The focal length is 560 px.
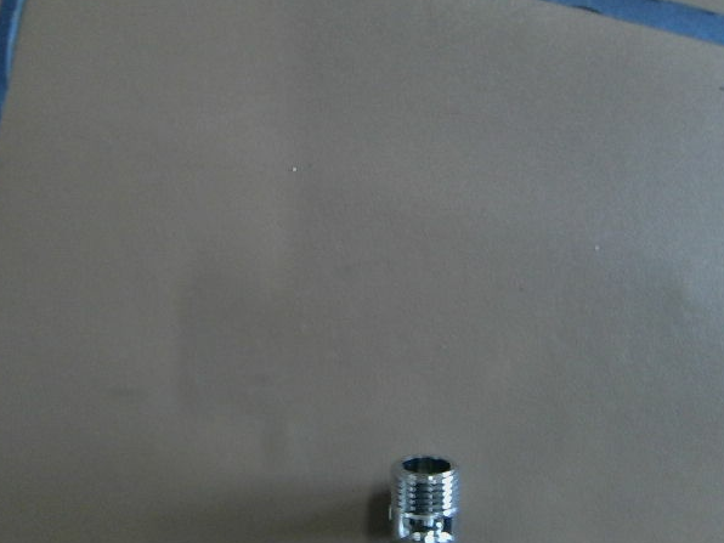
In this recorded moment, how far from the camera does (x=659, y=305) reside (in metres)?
0.19

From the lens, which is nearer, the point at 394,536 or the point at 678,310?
the point at 394,536

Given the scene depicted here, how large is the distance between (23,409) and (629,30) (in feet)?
0.82

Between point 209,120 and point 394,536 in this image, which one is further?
point 209,120

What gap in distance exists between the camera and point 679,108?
189 millimetres

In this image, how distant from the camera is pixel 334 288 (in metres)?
0.20

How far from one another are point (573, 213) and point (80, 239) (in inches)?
6.75

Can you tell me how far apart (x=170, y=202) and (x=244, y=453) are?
92mm

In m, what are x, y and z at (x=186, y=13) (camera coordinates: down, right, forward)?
(-0.089, -0.060, 0.195)

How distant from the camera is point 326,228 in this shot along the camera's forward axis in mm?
195

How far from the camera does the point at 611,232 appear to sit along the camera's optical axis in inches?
7.53

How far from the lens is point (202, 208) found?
0.20 metres

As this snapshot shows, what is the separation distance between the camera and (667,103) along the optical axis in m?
0.19

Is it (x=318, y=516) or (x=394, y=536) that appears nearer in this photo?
(x=394, y=536)

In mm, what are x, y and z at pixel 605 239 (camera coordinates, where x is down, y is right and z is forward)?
(-11, 84, 191)

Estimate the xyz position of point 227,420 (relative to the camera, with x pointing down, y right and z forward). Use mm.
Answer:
(53, -47, 198)

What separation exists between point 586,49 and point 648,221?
2.46 inches

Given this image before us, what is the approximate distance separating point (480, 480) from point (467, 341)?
0.05m

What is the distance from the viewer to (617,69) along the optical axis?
0.19 m

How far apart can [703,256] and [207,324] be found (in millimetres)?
173

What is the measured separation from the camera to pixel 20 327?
7.89 inches
